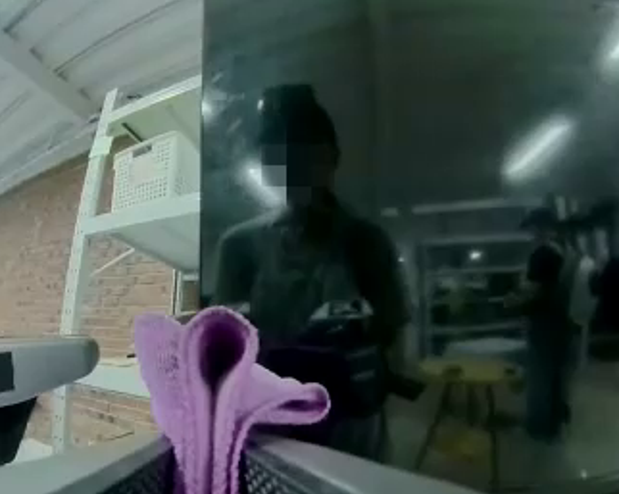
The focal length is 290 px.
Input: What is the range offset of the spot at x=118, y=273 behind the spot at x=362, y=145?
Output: 1.10 m.
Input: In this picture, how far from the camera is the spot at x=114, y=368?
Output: 0.50 m.
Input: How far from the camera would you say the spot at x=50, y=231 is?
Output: 1.55 m.
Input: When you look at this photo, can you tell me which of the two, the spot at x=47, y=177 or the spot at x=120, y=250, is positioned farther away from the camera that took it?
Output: The spot at x=47, y=177.
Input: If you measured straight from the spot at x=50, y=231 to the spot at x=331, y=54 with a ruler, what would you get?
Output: 2.25 m.
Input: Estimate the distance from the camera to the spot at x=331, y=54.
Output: 0.27 m.
